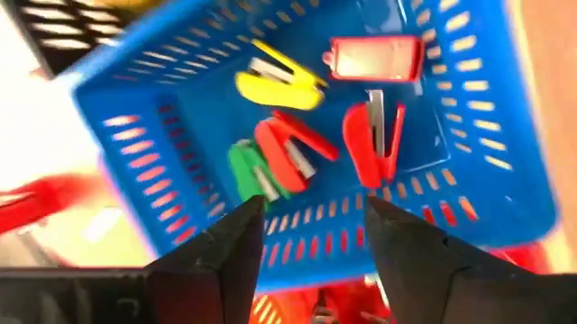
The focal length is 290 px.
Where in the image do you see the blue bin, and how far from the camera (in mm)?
(492, 135), 97 mm

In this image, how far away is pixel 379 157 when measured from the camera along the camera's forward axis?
0.132 metres

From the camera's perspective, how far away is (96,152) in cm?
12.3

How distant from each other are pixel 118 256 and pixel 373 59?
7.54 inches

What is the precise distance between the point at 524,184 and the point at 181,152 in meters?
0.149

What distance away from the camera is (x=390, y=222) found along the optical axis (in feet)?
0.277

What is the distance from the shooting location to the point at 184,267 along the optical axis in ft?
0.192

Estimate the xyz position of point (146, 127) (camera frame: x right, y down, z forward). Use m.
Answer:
(-0.072, -0.018, 0.144)

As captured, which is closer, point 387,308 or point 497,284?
point 497,284

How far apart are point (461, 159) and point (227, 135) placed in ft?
0.384

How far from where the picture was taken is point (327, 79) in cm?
13.8

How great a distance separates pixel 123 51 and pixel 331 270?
112mm

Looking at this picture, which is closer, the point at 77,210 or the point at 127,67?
the point at 127,67

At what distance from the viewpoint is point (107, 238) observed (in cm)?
18.5

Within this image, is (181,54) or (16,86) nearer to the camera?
(181,54)

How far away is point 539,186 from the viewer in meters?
0.084

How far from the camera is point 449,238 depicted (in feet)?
0.238

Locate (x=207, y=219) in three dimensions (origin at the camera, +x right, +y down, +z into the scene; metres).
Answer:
(-0.046, 0.030, 0.160)
